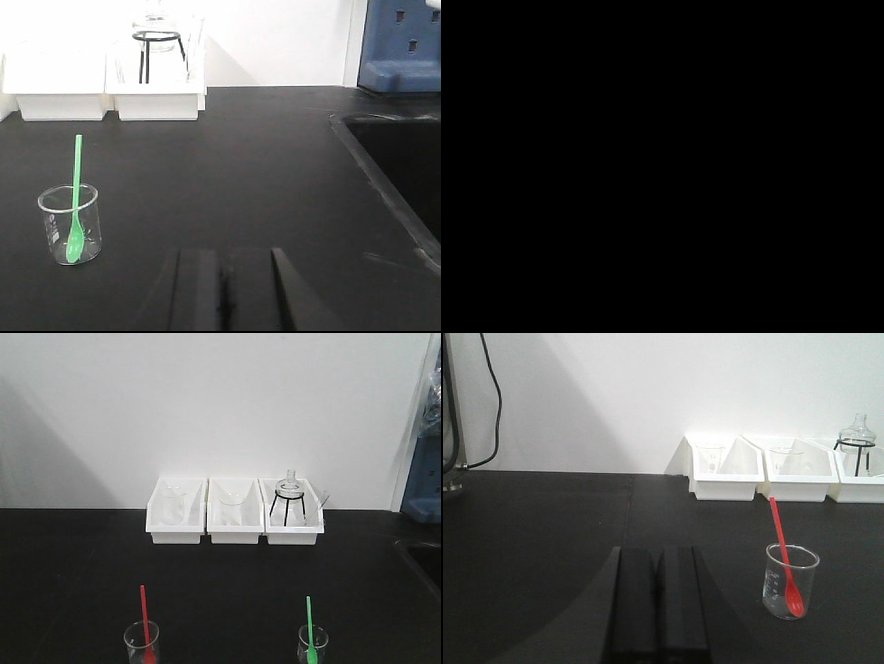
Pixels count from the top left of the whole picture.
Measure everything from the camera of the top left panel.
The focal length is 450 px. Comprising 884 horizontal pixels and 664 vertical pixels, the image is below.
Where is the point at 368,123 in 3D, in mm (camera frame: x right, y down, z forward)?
(256, -73, 773)

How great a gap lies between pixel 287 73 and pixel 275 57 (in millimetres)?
44

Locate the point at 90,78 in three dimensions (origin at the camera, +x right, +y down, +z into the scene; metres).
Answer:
(-0.202, -0.135, 0.701)

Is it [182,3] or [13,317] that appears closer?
[13,317]

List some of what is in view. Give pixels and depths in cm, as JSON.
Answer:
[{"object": "blue rack", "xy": [433, 25], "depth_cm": 85.5}, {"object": "green spoon", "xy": [76, 198], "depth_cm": 40.2}]

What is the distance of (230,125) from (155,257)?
33.0 cm

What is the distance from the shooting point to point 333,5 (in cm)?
86.2

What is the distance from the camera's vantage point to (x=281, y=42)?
893 mm

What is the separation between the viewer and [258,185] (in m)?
0.525

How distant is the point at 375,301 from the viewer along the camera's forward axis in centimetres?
36.0

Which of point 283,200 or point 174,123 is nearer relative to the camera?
point 283,200

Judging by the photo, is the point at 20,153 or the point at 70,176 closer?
the point at 70,176

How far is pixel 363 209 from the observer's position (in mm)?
489

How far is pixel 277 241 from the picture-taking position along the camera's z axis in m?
0.427

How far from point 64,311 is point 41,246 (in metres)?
0.095

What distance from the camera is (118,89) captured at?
2.298 ft

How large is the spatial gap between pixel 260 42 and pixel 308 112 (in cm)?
21.2

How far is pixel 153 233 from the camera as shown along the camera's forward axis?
43.8 cm
